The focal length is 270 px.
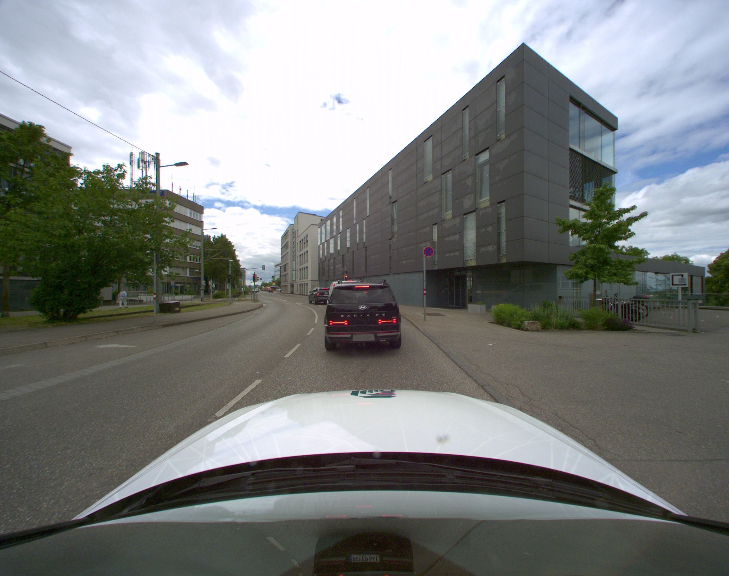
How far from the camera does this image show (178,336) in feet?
31.3

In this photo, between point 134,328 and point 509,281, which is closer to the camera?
point 134,328

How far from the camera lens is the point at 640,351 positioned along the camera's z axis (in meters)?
6.14

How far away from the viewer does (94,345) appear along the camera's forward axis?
25.6ft

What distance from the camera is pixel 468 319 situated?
12.1 m

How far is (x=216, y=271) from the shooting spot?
55.3m

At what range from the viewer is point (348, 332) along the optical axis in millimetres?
6059

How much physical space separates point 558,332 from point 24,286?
32347 millimetres

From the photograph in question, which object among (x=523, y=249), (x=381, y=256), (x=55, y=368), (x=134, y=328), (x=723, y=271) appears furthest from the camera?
(x=723, y=271)

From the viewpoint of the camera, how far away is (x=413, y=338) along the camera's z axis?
7987 mm

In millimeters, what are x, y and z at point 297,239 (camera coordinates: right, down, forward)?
(-18915, -12064, 71142)

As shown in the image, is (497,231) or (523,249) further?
(497,231)

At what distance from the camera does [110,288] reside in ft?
40.2

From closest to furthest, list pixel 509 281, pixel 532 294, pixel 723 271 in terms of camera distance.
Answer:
pixel 532 294
pixel 509 281
pixel 723 271

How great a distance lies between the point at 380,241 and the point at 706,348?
72.6 ft

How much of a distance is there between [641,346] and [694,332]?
477cm

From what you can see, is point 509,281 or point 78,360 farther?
point 509,281

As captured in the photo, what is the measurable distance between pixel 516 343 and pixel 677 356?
3.01 meters

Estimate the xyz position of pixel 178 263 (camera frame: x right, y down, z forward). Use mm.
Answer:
(-9187, -1083, 13119)

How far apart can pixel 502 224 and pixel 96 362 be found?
53.4 ft

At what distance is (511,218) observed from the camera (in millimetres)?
13718

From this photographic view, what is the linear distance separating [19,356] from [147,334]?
3.37 meters

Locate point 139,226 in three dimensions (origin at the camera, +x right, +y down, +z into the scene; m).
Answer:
(-10.17, -2.60, 12.08)
